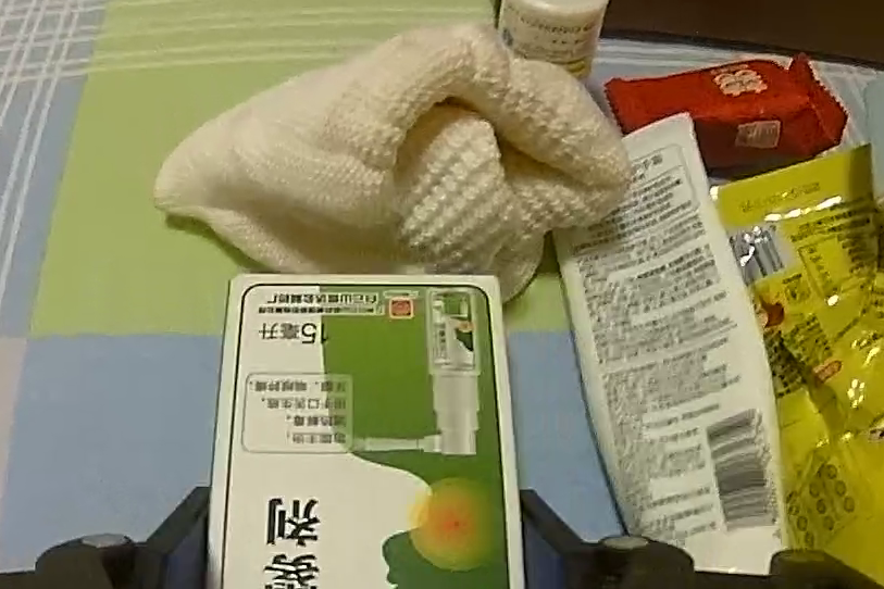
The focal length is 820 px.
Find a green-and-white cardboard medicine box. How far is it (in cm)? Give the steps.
Position in the image: (362, 508)
Edge pixels: (211, 500), (516, 502)
Size in the image = √((516 - 211)² + (502 - 500)²) = 305 px
Physical size ≈ 5.1 cm
Distance from the camera = focal length × physical size / size in the image = 820 × 5.1 / 305 = 13.7 cm
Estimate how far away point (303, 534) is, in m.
0.13
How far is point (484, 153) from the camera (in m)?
0.16
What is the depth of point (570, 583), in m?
0.10
